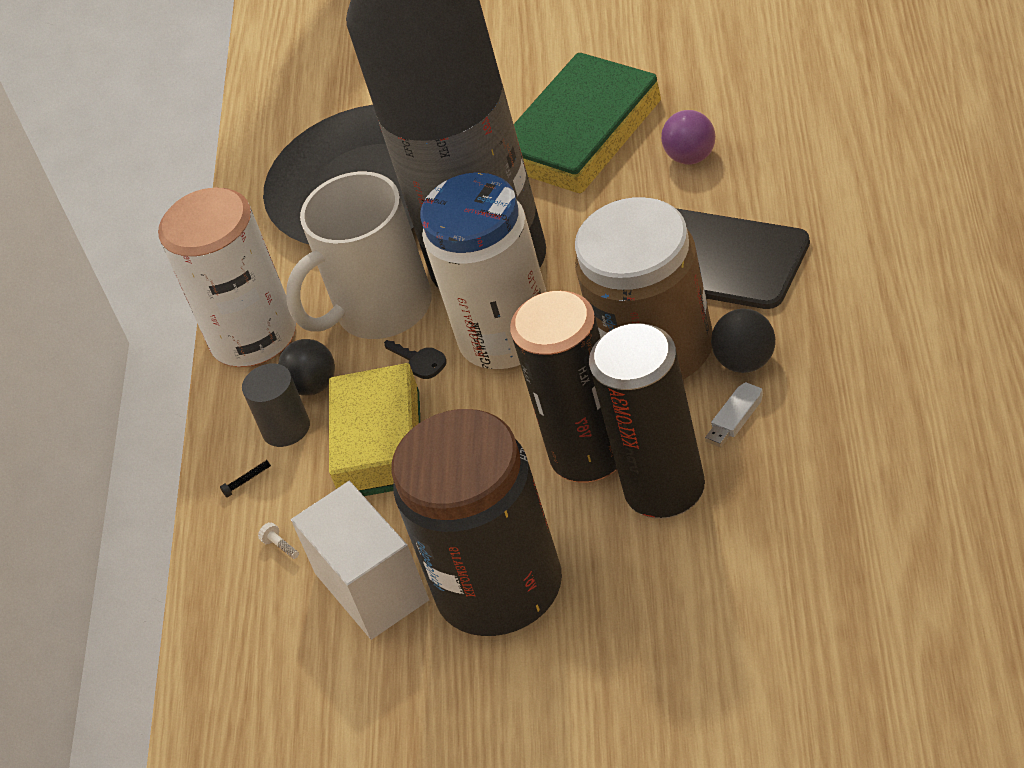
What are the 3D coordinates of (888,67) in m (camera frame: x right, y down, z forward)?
(0.282, -0.237, 1.640)

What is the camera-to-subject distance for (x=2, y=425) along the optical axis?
209.9 cm

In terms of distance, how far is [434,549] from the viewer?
1.300 metres

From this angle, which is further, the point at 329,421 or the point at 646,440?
the point at 329,421

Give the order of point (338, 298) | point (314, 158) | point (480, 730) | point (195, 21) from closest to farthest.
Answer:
point (480, 730), point (338, 298), point (314, 158), point (195, 21)

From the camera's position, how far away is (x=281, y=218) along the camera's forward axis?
1.647 metres

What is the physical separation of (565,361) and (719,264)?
0.749ft

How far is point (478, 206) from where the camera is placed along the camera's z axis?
143.6cm

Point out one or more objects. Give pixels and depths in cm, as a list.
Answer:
- key (420, 360): 153.1 cm
- can (648, 420): 132.3 cm

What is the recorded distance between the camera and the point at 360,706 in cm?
134.9

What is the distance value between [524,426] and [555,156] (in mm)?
240

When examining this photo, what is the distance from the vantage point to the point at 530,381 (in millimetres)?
1367

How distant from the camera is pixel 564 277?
1562 mm

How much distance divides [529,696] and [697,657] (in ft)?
0.343

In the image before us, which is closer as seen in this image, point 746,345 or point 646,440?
point 646,440

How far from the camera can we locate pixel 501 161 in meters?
1.488

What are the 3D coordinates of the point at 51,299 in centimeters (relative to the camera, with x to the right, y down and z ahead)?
(-48.2, -8.8, 228.6)

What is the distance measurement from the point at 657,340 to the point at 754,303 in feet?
0.656
